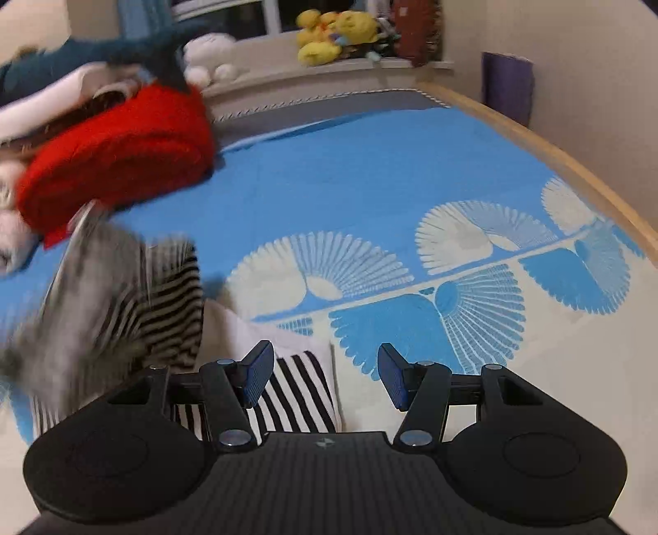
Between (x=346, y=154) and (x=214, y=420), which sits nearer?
(x=214, y=420)

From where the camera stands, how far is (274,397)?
0.286 meters

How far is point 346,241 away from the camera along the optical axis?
0.467m

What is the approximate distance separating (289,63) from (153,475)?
1329 mm

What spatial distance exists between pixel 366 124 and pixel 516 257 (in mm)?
589

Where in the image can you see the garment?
[95, 296]

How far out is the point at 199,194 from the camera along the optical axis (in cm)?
62.5

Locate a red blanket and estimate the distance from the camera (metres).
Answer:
(119, 156), 0.516 metres

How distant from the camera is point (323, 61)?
927 millimetres

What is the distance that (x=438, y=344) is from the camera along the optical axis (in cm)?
33.3

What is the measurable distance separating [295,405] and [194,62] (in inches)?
45.19

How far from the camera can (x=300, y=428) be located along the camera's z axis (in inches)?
10.52

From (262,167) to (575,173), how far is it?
2.431 feet

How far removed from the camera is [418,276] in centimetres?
40.5

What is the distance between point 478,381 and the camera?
0.082 metres

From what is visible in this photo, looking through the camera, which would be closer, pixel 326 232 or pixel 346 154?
pixel 326 232

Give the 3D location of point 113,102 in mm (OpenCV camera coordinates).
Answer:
(-537, -434, 528)

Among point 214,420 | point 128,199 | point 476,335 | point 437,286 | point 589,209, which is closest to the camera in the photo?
point 214,420

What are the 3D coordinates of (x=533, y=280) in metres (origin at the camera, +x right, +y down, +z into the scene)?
(0.298, 0.004, 0.376)
